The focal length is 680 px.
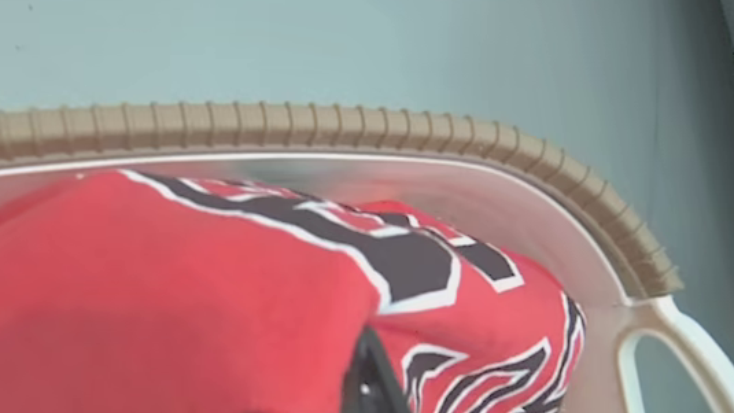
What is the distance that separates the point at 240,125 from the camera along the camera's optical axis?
0.174 meters

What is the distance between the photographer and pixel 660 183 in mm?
450

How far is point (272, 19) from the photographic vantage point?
0.376m

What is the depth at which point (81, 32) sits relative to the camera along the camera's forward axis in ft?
1.094

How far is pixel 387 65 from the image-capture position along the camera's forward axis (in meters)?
0.396

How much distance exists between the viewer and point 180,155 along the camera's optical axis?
173mm

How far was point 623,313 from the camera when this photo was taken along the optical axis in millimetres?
204

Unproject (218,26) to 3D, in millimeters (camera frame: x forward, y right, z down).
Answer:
(362, -77, -93)

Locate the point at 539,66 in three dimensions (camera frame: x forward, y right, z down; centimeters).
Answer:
(43.9, 10.9, -8.7)

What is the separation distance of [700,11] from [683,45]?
0.124ft

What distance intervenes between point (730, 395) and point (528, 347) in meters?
0.070

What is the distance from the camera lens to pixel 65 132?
157mm

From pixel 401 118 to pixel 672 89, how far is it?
35.6 cm

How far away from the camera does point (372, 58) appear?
15.49 inches

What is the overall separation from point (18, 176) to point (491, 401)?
12.4 cm

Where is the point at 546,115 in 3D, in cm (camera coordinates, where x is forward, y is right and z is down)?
(42.9, 11.1, -5.5)
